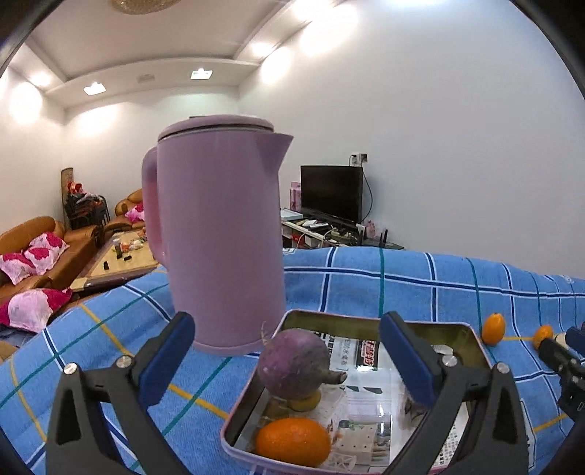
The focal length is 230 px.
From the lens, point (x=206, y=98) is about 11.2ft away.
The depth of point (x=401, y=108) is 3.9ft.
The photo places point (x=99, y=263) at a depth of 3.9ft.
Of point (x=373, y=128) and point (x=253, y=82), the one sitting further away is point (x=253, y=82).
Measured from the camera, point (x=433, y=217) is 4.0ft away.
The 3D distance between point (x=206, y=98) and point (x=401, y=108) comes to 12.3ft.
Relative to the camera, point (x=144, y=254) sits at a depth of 4.5ft.
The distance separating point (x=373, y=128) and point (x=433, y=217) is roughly 2.7ft.
